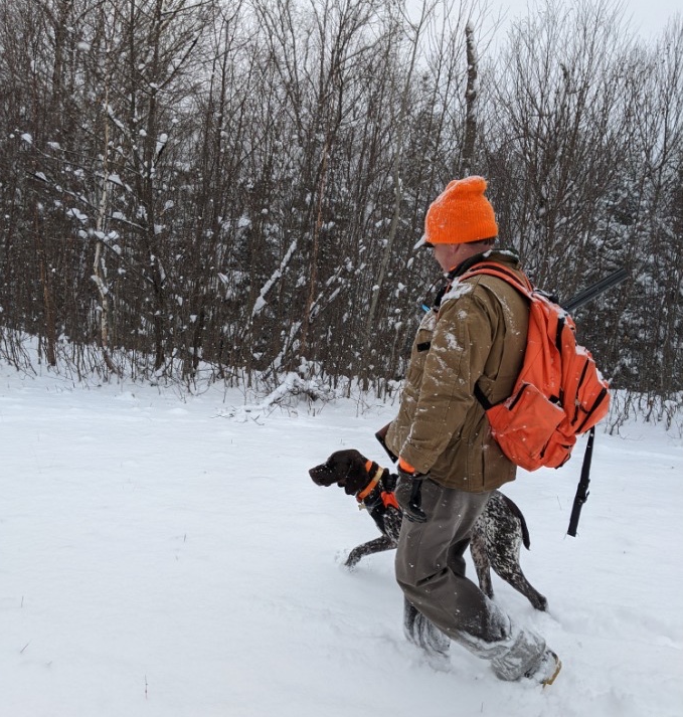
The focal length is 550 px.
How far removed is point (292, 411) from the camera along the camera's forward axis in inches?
288

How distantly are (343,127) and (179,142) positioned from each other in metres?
2.73

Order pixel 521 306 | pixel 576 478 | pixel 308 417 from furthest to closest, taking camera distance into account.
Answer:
pixel 308 417 → pixel 576 478 → pixel 521 306

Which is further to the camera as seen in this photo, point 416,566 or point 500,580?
point 500,580

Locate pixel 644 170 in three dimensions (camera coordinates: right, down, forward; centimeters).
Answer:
(664, -413, 1199)

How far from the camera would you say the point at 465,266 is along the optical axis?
208 centimetres

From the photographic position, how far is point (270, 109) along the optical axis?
8445 mm

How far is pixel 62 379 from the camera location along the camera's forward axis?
8036 mm

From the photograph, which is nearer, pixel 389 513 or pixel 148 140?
pixel 389 513

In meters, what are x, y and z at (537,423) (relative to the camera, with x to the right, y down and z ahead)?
(0.67, 0.22, 1.86)

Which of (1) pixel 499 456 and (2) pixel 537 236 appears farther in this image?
(2) pixel 537 236

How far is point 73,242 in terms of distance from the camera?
8891 mm

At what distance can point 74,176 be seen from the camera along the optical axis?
27.4 ft

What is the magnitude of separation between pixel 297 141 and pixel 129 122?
8.16 feet

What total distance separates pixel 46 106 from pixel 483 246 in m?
8.81

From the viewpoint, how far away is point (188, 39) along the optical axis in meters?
8.04

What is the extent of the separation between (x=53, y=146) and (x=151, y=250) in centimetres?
182

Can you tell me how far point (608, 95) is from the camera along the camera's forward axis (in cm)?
839

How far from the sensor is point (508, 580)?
9.51ft

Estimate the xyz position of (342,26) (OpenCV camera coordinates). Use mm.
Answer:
(15, -4776, 7859)

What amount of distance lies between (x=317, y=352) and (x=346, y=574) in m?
6.38

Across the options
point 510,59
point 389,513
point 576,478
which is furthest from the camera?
point 510,59

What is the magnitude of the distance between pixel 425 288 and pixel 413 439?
8.34 meters
